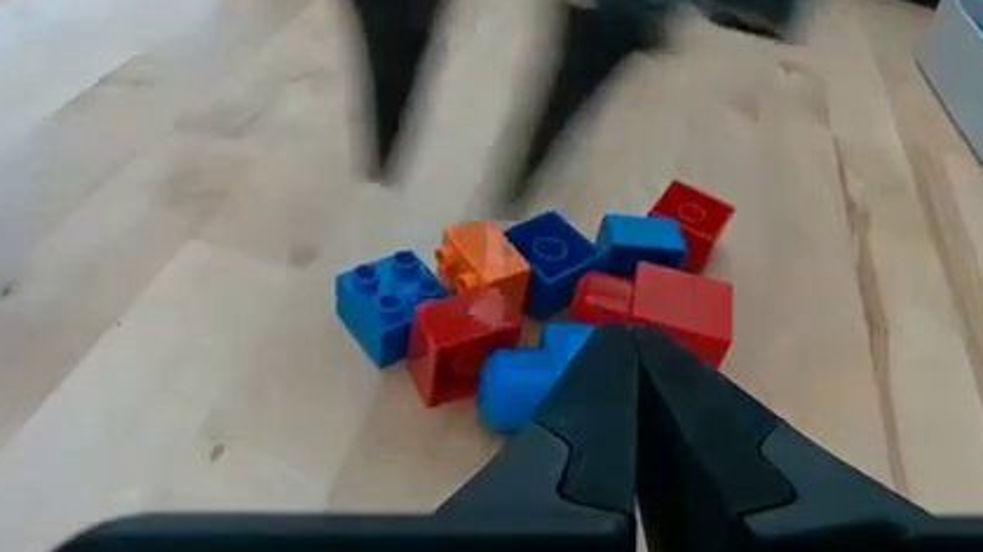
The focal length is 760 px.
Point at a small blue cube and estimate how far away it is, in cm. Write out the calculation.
Pixel: (634, 238)
Edges: (597, 245), (683, 245)
Size in the image = 683 - 597 = 86 px
Physical size ≈ 3.4 cm
Distance = focal length · physical size / size in the image = 760 · 3.4 / 86 = 30.0 cm
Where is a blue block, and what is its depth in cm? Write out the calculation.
Pixel: (385, 287)
Edges: (350, 333), (429, 270)
Size in the image = √((429 - 350)² + (333 - 270)²) = 101 px
Physical size ≈ 3.5 cm
Distance = focal length · physical size / size in the image = 760 · 3.5 / 101 = 26.3 cm
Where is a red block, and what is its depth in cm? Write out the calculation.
Pixel: (681, 301)
Edges: (633, 303), (731, 327)
Size in the image = √((731 - 633)² + (327 - 303)²) = 101 px
Physical size ≈ 3.7 cm
Distance = focal length · physical size / size in the image = 760 · 3.7 / 101 = 27.8 cm
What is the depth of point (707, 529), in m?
0.065
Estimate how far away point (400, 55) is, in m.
0.238
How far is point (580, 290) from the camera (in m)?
0.282
